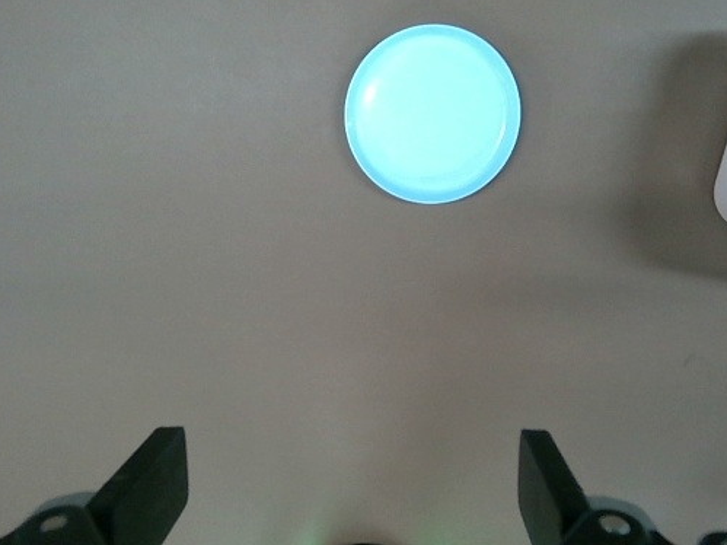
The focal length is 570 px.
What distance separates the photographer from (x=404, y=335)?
671mm

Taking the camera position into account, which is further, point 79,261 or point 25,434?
point 25,434

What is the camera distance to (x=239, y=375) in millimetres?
703

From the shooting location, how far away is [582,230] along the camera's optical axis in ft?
2.04

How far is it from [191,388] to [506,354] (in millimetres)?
387

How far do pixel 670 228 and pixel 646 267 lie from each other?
0.167 feet

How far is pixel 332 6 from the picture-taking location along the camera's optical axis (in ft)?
1.92

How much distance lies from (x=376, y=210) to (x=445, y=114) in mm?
129

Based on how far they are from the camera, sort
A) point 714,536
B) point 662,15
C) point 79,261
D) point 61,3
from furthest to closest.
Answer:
1. point 79,261
2. point 61,3
3. point 662,15
4. point 714,536

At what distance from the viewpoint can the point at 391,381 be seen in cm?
68.7

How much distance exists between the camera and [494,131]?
0.59 metres

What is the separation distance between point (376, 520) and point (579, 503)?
0.68 meters

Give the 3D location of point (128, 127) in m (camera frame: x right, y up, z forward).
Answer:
(-0.263, 0.163, 0.637)

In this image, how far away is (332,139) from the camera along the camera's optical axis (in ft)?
2.03

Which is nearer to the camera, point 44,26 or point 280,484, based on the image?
point 44,26

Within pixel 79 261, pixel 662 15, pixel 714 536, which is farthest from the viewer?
pixel 79 261

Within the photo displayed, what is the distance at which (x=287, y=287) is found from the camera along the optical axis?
668 mm

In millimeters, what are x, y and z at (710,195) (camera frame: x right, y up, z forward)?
(381, 84, 598)

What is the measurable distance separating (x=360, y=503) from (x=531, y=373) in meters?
0.28

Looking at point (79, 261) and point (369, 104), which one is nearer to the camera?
point (369, 104)

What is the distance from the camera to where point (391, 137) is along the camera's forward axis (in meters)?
0.61

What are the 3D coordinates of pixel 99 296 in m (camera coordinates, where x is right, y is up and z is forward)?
(-0.317, -0.028, 0.692)

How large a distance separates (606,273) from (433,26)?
332 millimetres
